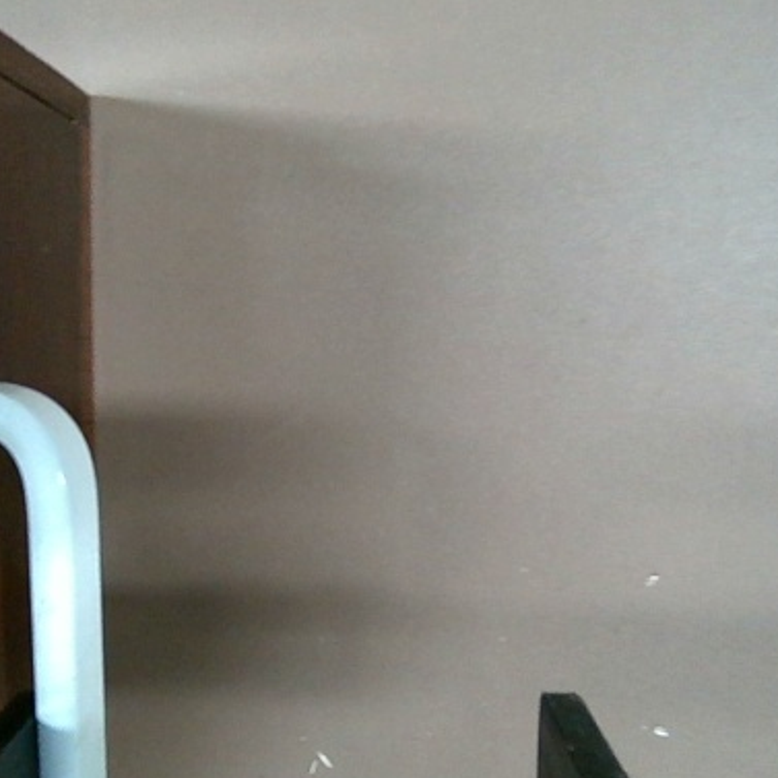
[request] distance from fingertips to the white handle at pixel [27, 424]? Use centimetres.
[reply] 8.4
